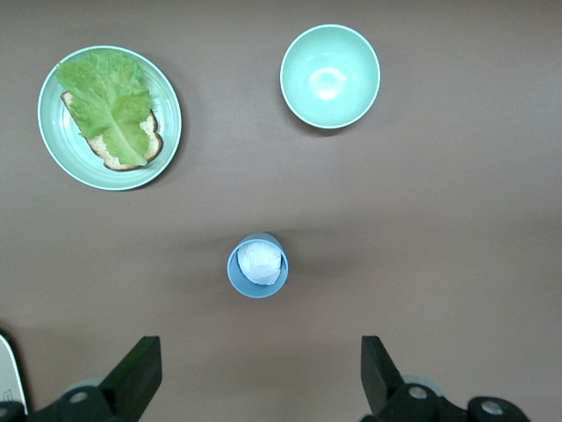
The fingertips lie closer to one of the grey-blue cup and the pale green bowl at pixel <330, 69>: the grey-blue cup.
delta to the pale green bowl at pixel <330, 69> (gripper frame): 7.8 cm to the right, 24.4 cm up, 35.4 cm forward.
